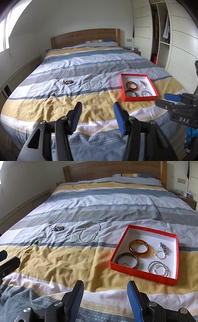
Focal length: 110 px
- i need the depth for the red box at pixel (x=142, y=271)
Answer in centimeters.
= 26.7
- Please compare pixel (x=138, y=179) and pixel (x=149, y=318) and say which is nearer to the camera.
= pixel (x=149, y=318)
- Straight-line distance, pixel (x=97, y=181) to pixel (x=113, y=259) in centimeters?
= 152.7
